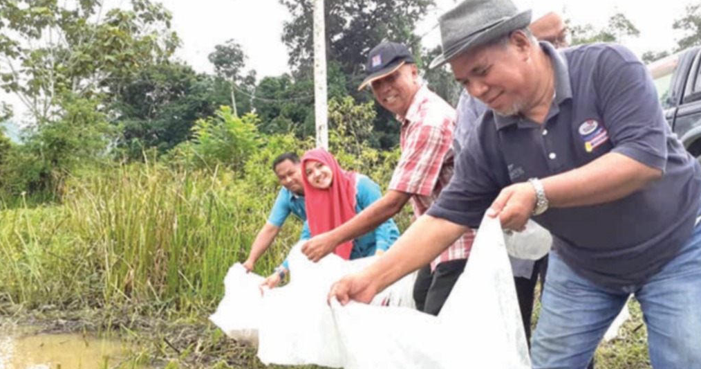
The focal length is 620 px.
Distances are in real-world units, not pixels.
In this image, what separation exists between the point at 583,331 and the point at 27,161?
40.3 feet

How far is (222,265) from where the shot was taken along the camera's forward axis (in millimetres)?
3959

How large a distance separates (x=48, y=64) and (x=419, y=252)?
15.0 m

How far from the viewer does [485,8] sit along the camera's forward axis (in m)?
1.34

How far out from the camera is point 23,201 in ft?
17.0

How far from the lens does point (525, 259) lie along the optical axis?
213cm

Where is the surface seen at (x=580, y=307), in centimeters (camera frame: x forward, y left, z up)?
(162, -61, -33)

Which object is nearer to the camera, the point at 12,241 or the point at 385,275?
the point at 385,275

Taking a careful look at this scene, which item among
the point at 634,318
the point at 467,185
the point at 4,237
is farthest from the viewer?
the point at 4,237

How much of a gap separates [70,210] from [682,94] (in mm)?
5240

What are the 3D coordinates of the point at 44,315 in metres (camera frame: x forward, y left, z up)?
(4.14, 2.01, -0.86)

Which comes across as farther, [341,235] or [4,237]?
[4,237]

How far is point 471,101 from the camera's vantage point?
2034mm

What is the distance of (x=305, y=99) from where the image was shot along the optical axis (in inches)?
723

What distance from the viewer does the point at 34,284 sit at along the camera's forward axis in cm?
437

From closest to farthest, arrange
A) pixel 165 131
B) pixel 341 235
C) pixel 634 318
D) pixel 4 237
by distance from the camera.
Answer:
pixel 341 235
pixel 634 318
pixel 4 237
pixel 165 131

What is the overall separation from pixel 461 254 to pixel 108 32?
13806mm

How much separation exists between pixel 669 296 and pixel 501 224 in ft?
1.56

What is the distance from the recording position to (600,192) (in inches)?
48.7

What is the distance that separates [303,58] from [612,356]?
1829 centimetres

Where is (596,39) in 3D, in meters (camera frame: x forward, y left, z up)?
(19.10, -7.66, 4.51)

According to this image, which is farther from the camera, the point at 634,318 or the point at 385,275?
the point at 634,318

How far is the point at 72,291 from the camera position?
4.35 m
